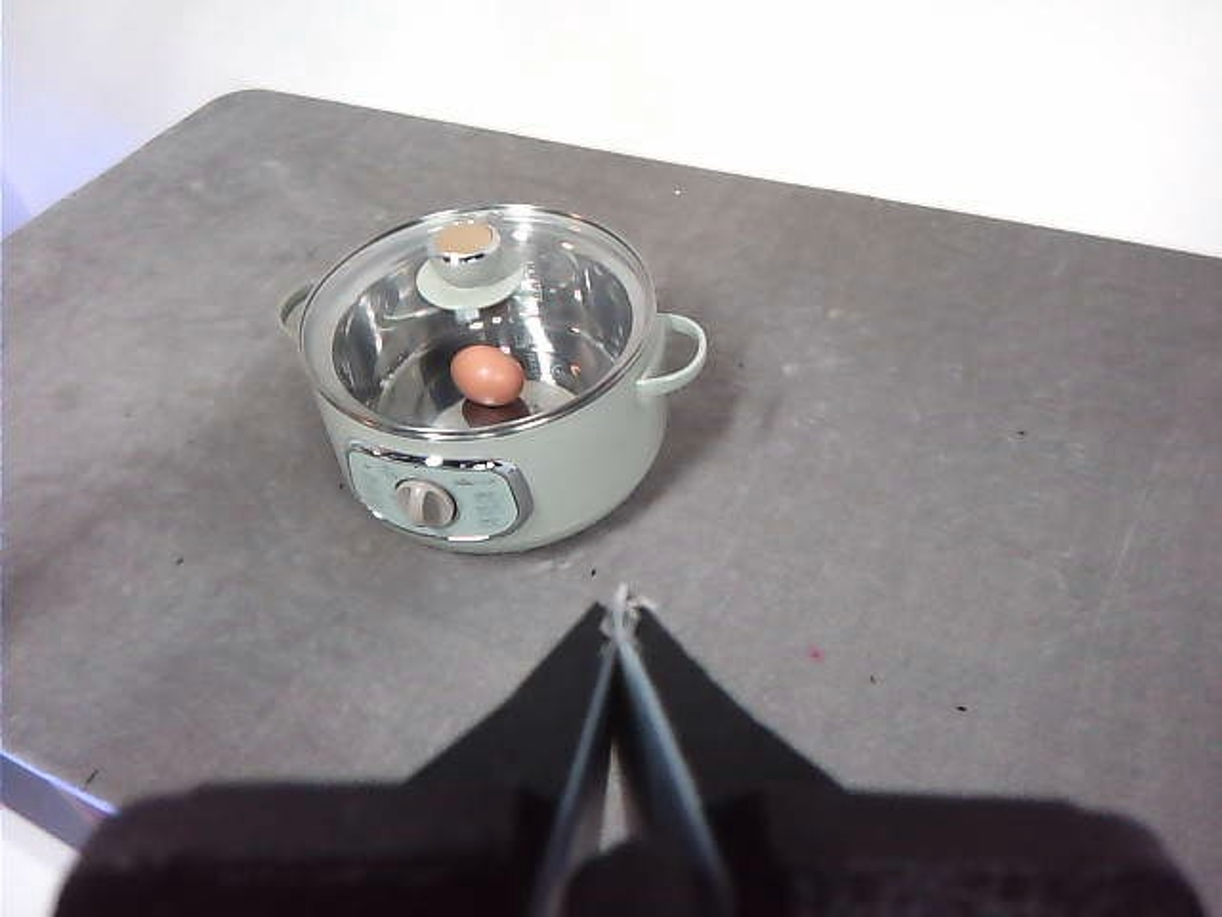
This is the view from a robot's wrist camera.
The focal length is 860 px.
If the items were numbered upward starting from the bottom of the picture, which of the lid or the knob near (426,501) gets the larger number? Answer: The lid
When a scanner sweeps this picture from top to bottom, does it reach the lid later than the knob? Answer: No
